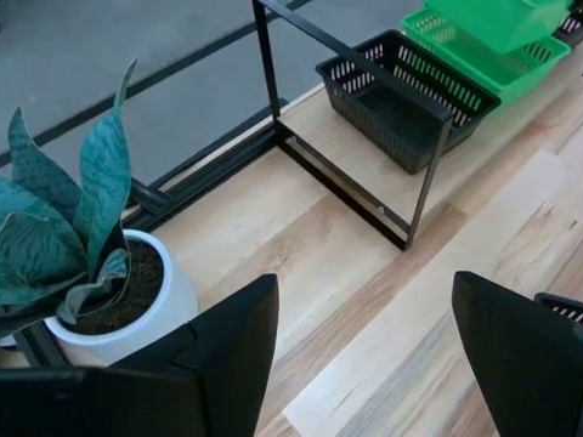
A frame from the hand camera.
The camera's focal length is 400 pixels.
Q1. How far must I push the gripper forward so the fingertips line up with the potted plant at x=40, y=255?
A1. 10.6 centimeters forward.

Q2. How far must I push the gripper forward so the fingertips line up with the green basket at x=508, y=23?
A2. 30.7 centimeters forward.

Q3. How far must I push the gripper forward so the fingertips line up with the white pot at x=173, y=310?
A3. 17.7 centimeters forward.

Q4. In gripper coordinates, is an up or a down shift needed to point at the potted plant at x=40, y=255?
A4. The gripper should go down.

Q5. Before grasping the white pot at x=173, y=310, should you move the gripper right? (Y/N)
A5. N

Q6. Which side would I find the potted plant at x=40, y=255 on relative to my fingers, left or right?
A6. Left, I think.

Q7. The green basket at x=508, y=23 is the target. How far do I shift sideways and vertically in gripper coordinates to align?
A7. Move 15.5 centimeters right and 10.6 centimeters up.

